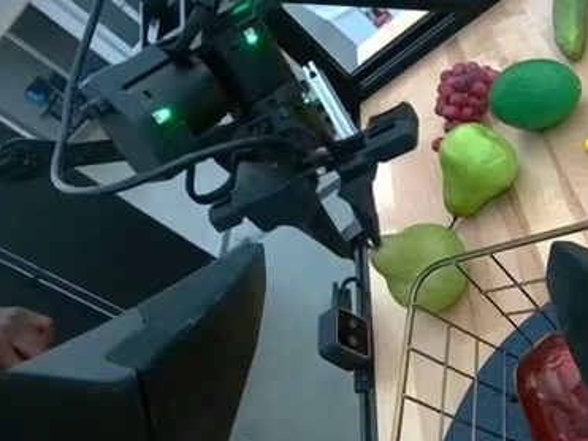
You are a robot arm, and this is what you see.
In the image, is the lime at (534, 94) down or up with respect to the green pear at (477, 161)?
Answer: up
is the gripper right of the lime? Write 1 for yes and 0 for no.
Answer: 0
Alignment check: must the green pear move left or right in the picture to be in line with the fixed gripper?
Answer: left
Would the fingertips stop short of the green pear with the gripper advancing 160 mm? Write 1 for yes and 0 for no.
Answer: 1
